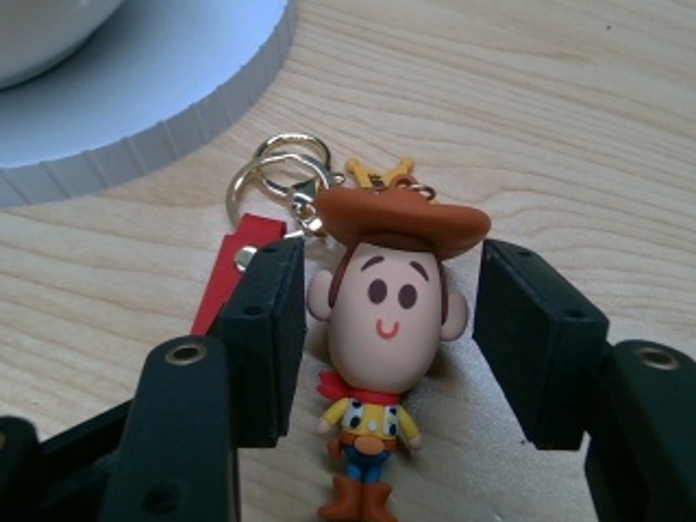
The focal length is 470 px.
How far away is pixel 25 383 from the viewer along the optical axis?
0.109m

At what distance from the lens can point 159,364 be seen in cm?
6.5

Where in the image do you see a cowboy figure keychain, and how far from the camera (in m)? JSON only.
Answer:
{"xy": [386, 316], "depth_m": 0.084}

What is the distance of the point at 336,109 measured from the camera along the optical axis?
0.499 feet

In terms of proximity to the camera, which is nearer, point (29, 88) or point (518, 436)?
point (518, 436)

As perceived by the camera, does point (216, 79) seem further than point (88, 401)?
Yes

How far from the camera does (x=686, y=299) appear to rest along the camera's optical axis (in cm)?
12.9

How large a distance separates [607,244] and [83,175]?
0.147 metres

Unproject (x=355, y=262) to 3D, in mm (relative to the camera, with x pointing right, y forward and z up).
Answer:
(2, 91, 0)

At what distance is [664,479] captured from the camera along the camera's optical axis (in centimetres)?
4.9

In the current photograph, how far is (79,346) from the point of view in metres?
0.114

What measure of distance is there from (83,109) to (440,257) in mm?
104

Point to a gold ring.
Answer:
(275, 172)

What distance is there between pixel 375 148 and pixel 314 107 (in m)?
0.025

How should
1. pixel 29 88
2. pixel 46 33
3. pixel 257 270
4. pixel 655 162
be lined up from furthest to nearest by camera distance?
pixel 655 162 > pixel 29 88 > pixel 46 33 > pixel 257 270

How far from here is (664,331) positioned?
12.4 centimetres

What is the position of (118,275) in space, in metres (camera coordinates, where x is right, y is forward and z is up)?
(-0.059, 0.122, -0.004)

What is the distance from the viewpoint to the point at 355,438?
8.6cm

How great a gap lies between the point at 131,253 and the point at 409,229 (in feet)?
0.258
